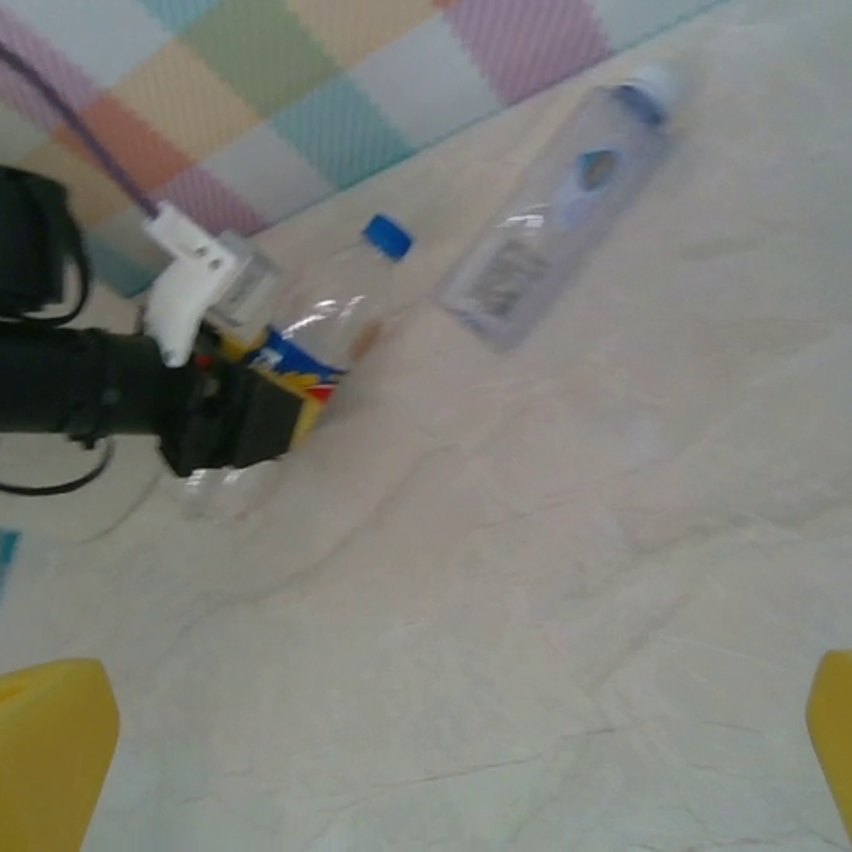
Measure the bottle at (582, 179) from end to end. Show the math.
Actual size ≈ 18.0 cm
Endpoints: (472, 327), (665, 70)
Apparent size = √((665 - 472)² + (327 - 70)²) = 321 px
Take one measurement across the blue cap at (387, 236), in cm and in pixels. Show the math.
Actual size ≈ 3.0 cm
Endpoints: (369, 221), (407, 253)
Apparent size = √((407 - 369)² + (253 - 221)²) = 50 px
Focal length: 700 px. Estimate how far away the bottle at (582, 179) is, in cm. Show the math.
Distance from the camera = focal length × actual size / apparent size = 700 × 18.0 / 321 = 39.3 cm
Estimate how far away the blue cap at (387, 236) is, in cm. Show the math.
Distance from the camera = focal length × actual size / apparent size = 700 × 3.0 / 50 = 42.0 cm
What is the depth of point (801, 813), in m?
0.257
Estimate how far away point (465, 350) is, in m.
0.446
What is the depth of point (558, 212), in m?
0.397
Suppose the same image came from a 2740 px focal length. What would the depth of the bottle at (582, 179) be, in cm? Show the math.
Distance from the camera = focal length × actual size / apparent size = 2740 × 18.0 / 321 = 153.6 cm
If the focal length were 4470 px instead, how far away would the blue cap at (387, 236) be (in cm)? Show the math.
Distance from the camera = focal length × actual size / apparent size = 4470 × 3.0 / 50 = 268.2 cm
